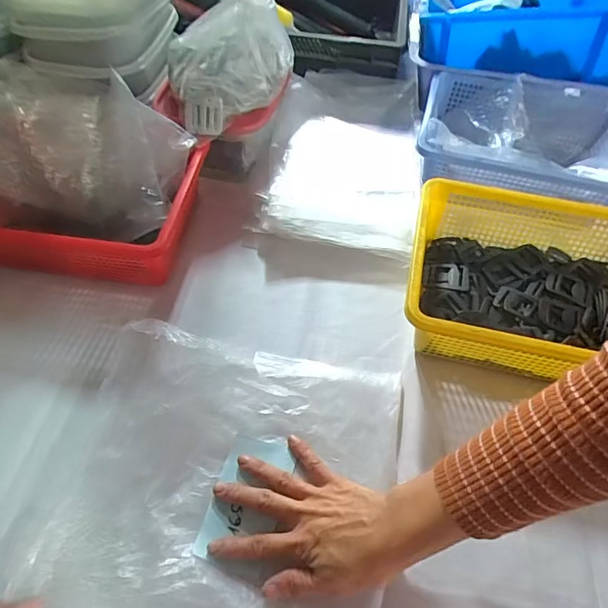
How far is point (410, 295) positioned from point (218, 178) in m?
0.348

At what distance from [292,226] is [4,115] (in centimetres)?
31.6

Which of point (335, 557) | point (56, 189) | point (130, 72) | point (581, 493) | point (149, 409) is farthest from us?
point (130, 72)

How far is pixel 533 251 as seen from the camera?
0.537 m

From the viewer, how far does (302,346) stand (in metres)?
0.494

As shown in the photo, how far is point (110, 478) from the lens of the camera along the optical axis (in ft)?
1.307

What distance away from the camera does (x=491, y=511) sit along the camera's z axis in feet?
0.996

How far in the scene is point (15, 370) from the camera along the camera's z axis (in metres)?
0.468

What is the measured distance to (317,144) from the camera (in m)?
0.662

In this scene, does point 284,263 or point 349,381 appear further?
point 284,263

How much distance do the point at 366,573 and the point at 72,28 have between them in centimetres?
61.9

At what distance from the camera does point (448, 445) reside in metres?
0.437

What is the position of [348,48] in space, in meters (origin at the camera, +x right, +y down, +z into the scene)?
(0.065, -0.372, 0.671)

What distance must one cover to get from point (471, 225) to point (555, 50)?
33.1 centimetres

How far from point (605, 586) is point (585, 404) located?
204mm

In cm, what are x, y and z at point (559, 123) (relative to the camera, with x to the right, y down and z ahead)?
(37.5, -26.5, 67.7)

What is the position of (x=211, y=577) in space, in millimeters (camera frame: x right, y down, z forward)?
(-72, 213, 360)

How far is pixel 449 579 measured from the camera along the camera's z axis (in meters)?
0.371

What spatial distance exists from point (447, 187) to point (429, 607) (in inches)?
16.24

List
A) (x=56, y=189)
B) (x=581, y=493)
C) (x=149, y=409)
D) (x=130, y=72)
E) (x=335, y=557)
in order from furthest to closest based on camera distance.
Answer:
(x=130, y=72), (x=56, y=189), (x=149, y=409), (x=335, y=557), (x=581, y=493)

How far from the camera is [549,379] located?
46.4 cm

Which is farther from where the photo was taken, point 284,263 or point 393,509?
point 284,263

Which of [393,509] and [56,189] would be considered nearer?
[393,509]
